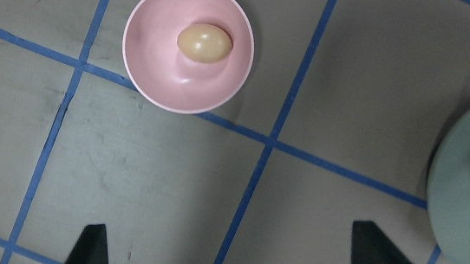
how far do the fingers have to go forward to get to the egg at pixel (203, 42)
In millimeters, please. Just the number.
279

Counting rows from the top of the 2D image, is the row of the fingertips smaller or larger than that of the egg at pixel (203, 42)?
Larger

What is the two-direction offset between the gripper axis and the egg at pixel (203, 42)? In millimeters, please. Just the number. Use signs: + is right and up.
[-3, 77]

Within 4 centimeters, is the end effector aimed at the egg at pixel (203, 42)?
No

